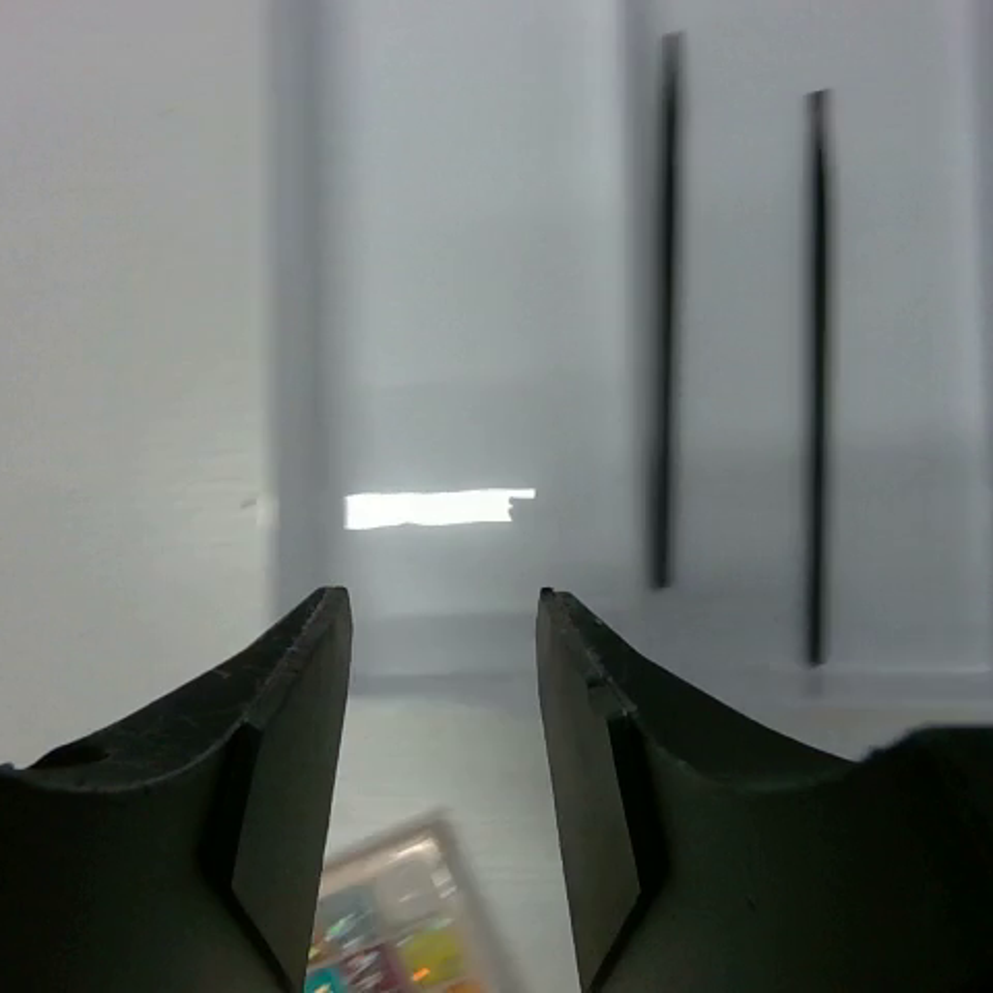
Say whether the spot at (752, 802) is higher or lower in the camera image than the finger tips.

Lower.

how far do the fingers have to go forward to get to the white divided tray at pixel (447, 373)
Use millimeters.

108 mm.

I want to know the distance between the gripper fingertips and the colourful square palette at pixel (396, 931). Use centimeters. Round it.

15 cm.

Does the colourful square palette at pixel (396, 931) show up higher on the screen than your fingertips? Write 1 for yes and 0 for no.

0.

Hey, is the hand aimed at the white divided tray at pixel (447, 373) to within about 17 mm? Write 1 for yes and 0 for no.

0

